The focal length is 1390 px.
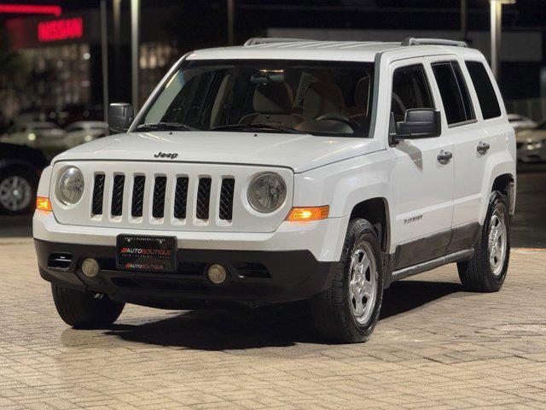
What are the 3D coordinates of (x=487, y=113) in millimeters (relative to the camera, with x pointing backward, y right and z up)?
(-11203, 1734, 741)

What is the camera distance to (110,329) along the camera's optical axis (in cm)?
944

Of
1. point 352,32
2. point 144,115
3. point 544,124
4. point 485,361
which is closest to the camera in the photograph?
point 485,361

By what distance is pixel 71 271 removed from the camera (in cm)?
862

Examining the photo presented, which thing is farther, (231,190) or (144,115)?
(144,115)

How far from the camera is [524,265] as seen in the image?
13.2 meters

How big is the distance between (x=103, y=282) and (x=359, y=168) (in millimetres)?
1737

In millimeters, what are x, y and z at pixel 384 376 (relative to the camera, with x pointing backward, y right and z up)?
(-7664, 615, -946)

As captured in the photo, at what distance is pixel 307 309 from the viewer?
10.3m

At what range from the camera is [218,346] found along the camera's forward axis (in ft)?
28.6

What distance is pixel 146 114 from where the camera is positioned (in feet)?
32.4

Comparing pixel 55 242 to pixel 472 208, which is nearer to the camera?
pixel 55 242

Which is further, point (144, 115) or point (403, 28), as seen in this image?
point (403, 28)

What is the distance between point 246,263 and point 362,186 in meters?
0.93

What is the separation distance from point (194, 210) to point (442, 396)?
2010mm

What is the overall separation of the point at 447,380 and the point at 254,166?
1.71 m

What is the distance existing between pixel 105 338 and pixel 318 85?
2.25 meters

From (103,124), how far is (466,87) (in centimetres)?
5282

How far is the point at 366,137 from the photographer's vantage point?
903 cm

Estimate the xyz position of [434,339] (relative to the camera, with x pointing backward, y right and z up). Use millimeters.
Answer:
(-8906, 1039, -863)

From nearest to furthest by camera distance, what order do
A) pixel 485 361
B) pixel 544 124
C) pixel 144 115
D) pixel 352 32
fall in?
pixel 485 361 → pixel 144 115 → pixel 544 124 → pixel 352 32

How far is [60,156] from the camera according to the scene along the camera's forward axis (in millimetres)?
8750

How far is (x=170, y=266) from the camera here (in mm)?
8242
